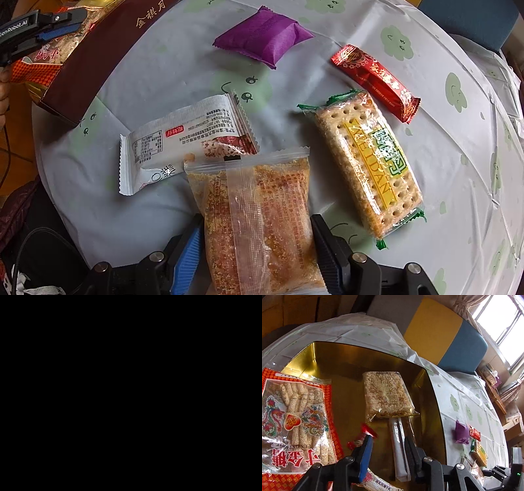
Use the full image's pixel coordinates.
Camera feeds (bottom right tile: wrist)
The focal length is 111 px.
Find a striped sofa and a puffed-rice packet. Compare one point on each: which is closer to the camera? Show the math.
Striped sofa: pixel (434, 330), depth ~ 65.7 cm
Puffed-rice packet: pixel (387, 393), depth ~ 17.9 cm
Depths: 17.9 < 65.7
Answer: puffed-rice packet
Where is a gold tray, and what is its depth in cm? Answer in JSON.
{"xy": [345, 400], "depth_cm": 18.4}
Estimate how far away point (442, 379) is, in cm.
33.8
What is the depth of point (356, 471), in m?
0.068
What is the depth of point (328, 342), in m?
0.183
